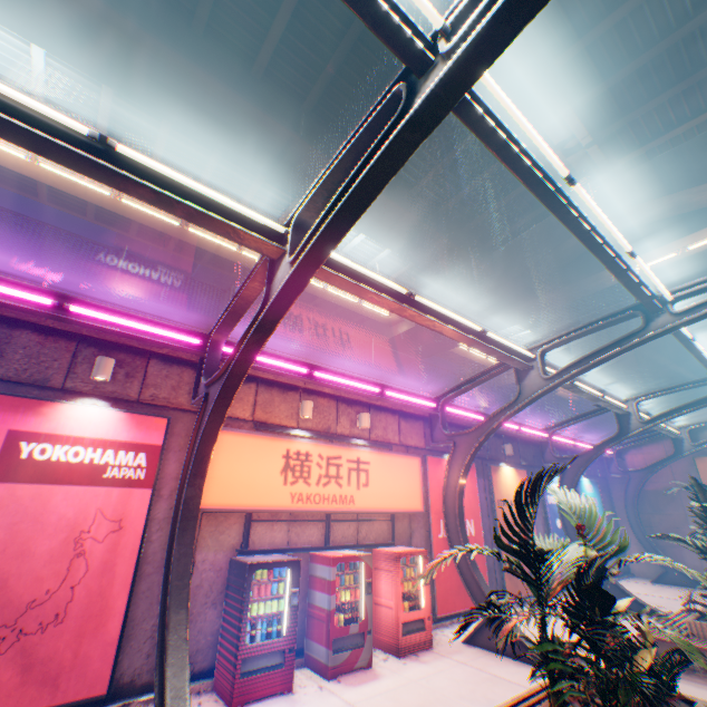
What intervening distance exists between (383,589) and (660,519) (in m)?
18.0

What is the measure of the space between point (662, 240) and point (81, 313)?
61.0 feet

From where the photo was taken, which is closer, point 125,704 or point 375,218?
point 125,704

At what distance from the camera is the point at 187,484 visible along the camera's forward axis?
5.86 m

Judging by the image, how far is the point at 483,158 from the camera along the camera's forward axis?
14.1 meters

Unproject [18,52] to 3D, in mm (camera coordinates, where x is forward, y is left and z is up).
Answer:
(10718, 10063, 9030)

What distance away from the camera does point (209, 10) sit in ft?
31.4

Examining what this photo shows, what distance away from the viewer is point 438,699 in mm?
6068

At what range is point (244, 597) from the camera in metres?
6.25

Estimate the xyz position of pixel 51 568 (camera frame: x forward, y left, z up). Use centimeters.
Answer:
(553, 467, -333)

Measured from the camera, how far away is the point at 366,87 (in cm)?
1158

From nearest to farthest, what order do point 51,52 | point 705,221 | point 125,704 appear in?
point 125,704
point 51,52
point 705,221

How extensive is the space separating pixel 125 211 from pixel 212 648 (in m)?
15.2

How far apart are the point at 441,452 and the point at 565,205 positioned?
9183 millimetres

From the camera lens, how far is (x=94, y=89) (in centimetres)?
1176

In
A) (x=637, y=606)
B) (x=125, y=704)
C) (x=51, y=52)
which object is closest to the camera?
(x=125, y=704)

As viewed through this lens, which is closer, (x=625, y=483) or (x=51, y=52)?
(x=51, y=52)

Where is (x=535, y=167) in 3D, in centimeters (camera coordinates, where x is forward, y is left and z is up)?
(463, -237, 241)

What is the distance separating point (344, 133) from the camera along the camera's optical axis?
42.6 ft

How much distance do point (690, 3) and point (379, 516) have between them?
16169 mm

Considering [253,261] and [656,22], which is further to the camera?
[253,261]

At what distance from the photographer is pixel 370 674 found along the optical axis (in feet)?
22.8

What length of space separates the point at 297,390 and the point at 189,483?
389cm
